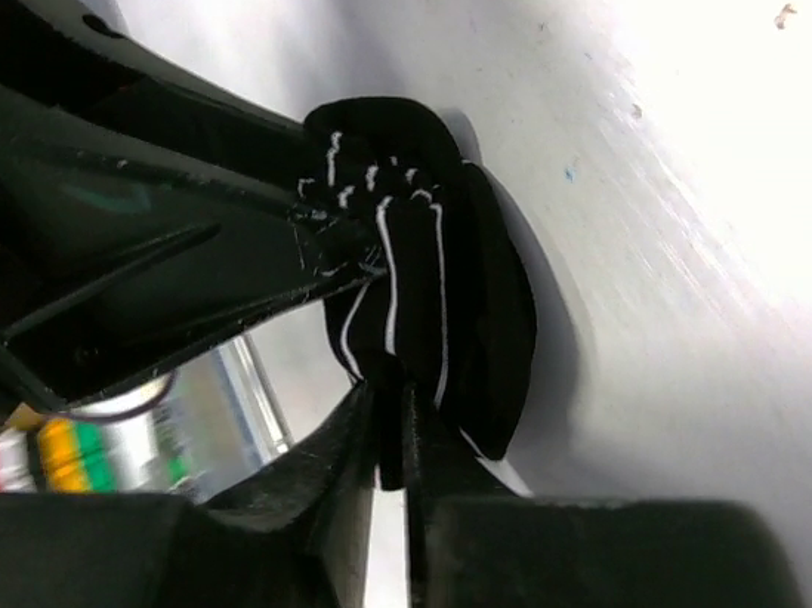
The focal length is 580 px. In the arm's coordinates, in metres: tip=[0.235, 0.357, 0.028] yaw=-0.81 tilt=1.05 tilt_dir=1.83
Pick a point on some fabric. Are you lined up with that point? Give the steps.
Fabric: at (448, 323)
Spot straight below the gripper: (443, 375)
Error right in the picture ≈ 0.016 m
Error up in the picture ≈ 0.025 m
Picture right, in the arm's axes = (cos(yaw), sin(yaw)) = (cos(-0.81), sin(-0.81)) = (0.689, -0.724)
Picture up, in the arm's axes = (-sin(yaw), cos(yaw)) = (0.724, 0.689)
Move = error right * picture right + error up * picture up = 0.016 * (0.689, -0.724) + 0.025 * (0.724, 0.689) = (0.029, 0.006) m
Goal = tip + move = (0.235, 0.357) + (0.029, 0.006) = (0.264, 0.363) m
Length of the move = sqrt(0.029^2 + 0.006^2) = 0.030 m
Lined up (within 0.02 m)? 0.030 >= 0.02, so no
